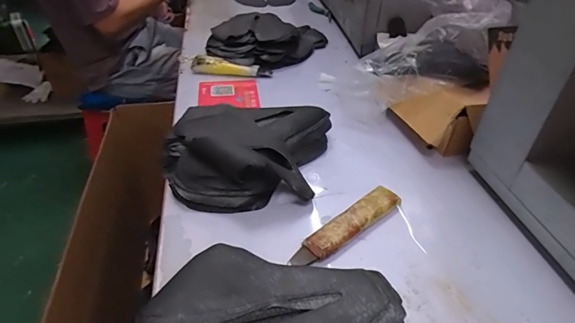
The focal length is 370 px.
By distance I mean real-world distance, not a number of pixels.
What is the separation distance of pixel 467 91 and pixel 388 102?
0.13 meters

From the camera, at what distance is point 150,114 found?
4.166 feet

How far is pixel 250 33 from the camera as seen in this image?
839 millimetres

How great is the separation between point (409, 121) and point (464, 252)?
0.827ft

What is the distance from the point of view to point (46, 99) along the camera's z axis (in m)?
2.08

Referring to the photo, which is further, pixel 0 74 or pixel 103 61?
pixel 0 74

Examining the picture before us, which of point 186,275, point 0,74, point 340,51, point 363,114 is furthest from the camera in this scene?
point 0,74

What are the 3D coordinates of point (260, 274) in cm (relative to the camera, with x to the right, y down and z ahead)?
(-3.0, 12.6, 41.5)

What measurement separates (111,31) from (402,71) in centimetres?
94.2

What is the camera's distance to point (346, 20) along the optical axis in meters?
0.95

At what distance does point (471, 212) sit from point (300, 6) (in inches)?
35.43

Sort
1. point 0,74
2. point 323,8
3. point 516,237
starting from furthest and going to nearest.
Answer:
point 0,74
point 323,8
point 516,237

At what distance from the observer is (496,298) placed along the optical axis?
425 millimetres

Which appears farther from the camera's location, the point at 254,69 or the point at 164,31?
the point at 164,31

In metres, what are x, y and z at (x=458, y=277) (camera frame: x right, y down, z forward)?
(0.204, 0.139, 0.449)

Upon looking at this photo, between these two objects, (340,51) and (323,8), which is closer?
(340,51)

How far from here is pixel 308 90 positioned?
30.85 inches

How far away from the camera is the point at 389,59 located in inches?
25.54

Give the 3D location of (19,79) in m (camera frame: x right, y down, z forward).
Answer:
(-1.477, -0.451, 2.040)

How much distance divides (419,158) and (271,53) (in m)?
0.41

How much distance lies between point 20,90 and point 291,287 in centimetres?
227.8

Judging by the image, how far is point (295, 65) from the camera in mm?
870

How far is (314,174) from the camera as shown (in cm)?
58.5
